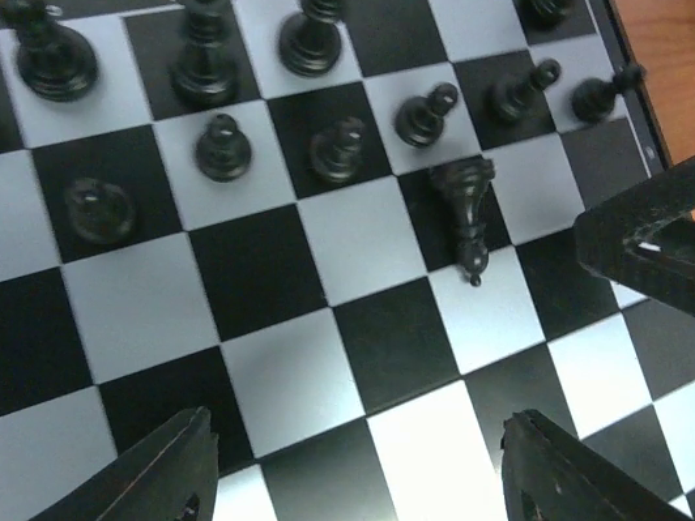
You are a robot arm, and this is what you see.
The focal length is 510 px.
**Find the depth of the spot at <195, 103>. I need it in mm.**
Looks like 143 millimetres.

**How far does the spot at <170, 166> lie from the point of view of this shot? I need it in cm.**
The camera is 13.9 centimetres from the spot at <170, 166>.

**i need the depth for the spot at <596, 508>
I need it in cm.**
It's roughly 6.2 centimetres from the lens.

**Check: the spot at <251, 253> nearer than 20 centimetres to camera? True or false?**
True.

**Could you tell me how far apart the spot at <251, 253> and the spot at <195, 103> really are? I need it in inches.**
~1.8 inches

